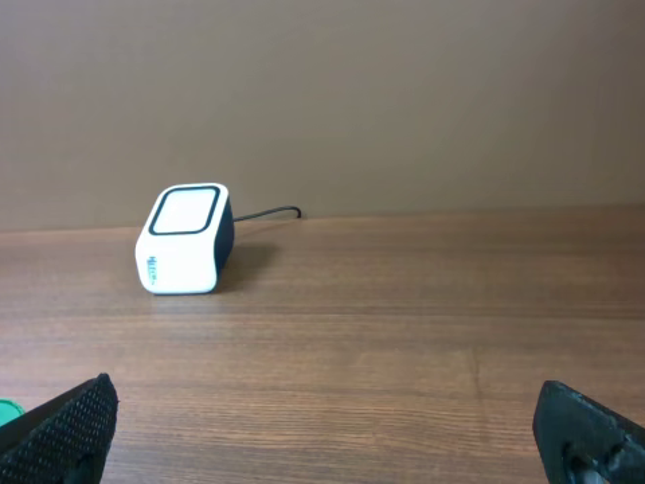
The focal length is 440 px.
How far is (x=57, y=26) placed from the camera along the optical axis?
21.98 inches

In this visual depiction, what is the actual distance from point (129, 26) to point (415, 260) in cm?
46.2

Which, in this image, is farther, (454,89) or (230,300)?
(454,89)

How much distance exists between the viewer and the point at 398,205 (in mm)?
626

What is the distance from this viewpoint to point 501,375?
0.335 meters

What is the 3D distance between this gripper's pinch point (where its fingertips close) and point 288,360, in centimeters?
28.9

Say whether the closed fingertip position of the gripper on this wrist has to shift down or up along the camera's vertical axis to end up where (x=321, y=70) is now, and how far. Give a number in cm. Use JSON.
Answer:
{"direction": "up", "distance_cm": 25.2}

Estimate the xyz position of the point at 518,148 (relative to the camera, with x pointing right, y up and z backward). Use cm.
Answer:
(25.9, 12.4, -57.2)

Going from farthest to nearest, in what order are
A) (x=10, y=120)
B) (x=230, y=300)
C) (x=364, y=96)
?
1. (x=10, y=120)
2. (x=364, y=96)
3. (x=230, y=300)

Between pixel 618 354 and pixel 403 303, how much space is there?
182mm

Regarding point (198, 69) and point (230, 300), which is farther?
point (198, 69)

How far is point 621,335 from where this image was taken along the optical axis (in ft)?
1.189

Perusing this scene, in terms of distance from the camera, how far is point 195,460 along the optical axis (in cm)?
29.5

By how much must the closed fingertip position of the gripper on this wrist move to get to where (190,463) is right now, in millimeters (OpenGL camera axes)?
(-90, -115, -198)

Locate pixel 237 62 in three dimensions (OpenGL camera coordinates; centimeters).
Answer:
(-10.9, 23.0, -55.8)

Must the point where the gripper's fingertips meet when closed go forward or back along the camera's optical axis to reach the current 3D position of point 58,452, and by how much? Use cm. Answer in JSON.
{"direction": "back", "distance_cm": 1.9}

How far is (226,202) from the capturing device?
51.4cm

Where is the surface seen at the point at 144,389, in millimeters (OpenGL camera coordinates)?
(-147, -122, -361)

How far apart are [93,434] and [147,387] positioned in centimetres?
30.5

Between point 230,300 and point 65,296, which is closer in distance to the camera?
point 230,300

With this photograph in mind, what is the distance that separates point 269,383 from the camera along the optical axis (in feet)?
1.155

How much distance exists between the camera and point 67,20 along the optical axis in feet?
1.816

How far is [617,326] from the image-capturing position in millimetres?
373

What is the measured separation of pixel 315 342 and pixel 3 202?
1.975 ft

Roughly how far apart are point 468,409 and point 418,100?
390 millimetres

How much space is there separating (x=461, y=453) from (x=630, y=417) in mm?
121

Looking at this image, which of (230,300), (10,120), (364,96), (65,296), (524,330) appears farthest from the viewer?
(10,120)
